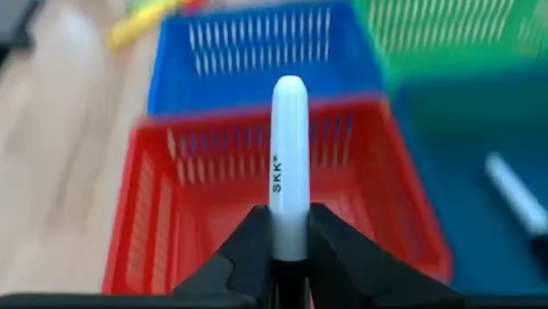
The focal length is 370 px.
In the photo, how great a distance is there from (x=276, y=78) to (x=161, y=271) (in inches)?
7.37

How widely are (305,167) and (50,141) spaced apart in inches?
10.61

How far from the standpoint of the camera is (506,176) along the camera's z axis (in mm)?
237

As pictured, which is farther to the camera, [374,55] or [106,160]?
[106,160]

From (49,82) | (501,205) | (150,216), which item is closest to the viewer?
(150,216)

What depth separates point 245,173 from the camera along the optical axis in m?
0.25

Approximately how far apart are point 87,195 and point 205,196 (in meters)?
0.09

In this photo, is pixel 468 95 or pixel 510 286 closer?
pixel 510 286

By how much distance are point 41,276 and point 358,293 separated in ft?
0.76

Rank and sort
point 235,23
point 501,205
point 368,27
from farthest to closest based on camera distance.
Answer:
point 235,23
point 368,27
point 501,205

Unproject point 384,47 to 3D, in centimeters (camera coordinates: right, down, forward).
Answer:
(9.4, -9.2, 32.3)

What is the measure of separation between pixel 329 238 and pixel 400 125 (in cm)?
14.3

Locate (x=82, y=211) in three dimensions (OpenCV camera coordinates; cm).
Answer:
(-13.4, 4.0, 24.9)

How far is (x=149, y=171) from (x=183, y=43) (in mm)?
129

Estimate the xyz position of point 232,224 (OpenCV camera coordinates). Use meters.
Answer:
(-0.027, 0.045, 0.235)

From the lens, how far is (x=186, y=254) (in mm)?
224

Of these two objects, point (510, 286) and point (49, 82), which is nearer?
point (510, 286)

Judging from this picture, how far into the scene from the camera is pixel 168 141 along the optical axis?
0.745ft

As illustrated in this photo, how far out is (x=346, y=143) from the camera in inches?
9.51

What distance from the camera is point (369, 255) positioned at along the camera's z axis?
73 millimetres

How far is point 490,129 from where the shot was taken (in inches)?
9.86

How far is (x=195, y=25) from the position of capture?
0.964ft

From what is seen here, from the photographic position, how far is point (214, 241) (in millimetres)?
229
